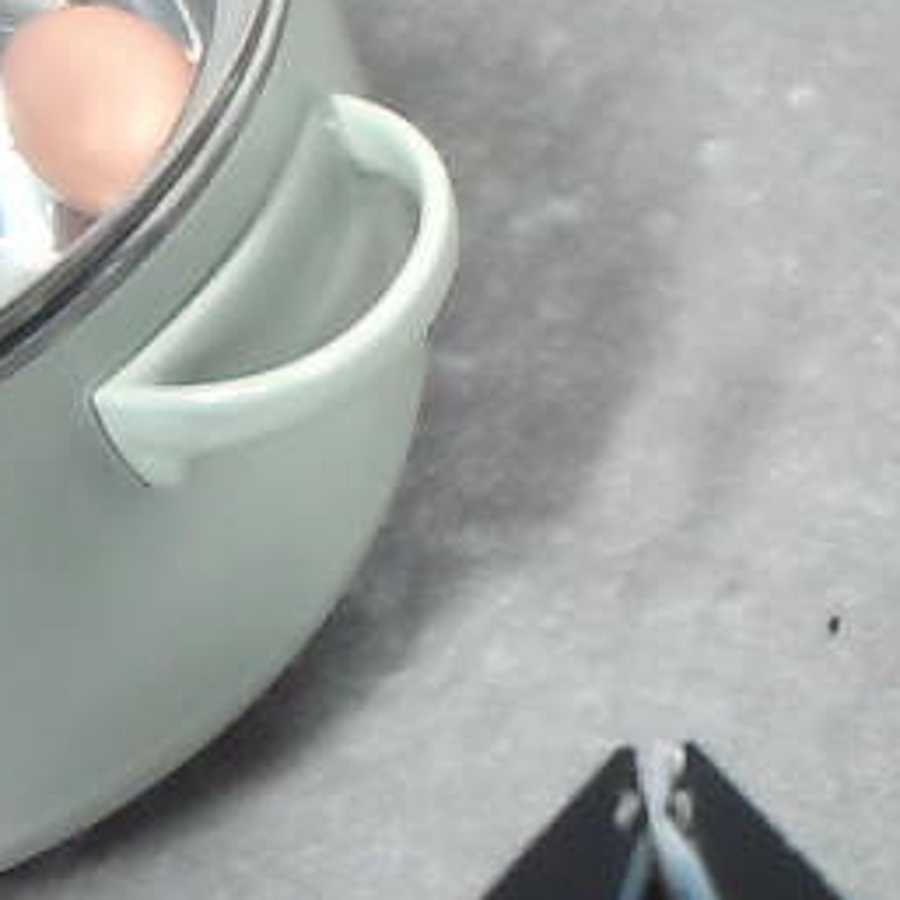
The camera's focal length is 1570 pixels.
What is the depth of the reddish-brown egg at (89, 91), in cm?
35.6
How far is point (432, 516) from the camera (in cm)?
36.6
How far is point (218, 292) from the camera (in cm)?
25.0
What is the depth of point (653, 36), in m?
0.453
